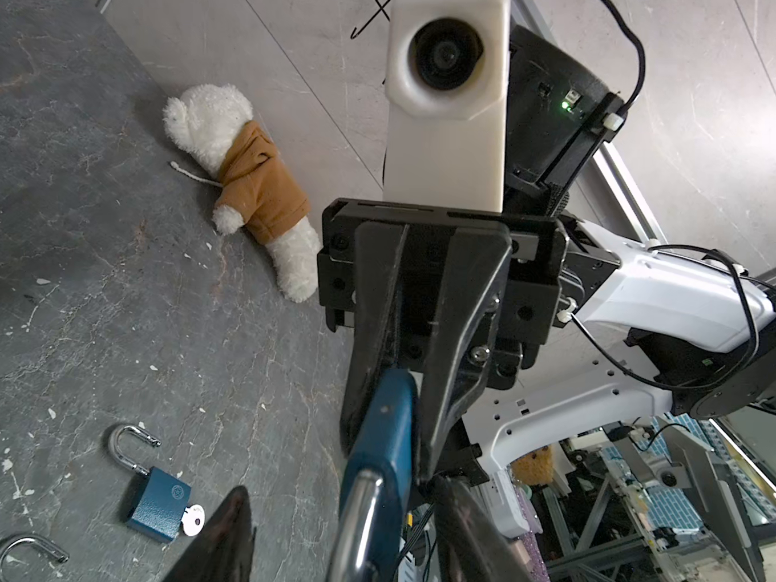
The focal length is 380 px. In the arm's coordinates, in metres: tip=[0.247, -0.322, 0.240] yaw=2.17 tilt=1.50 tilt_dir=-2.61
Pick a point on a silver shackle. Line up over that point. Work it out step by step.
Silver shackle: pixel (354, 536)
Spot straight below the gripper: (344, 512)
Gap right in the picture: about -0.012 m (measured in the arm's xy plane; from this camera angle, the point appears right of the landing spot)
Gap up in the picture: about -0.015 m
Picture right, in the arm's axes = (cos(yaw), sin(yaw)) = (cos(2.17), sin(2.17)) = (-0.564, 0.826)
Picture up, in the arm's axes = (-sin(yaw), cos(yaw)) = (-0.826, -0.564)
Move = gap right * picture right + gap up * picture up = -0.012 * (-0.564, 0.826) + (-0.015) * (-0.826, -0.564) = (0.019, -0.001) m
Goal = tip + move = (0.247, -0.322) + (0.019, -0.001) = (0.266, -0.323) m
Distance to move = sqrt(0.019^2 + (-0.001)^2) = 0.019 m
Lined up already (within 0.02 m)? 0.019 < 0.02, so yes
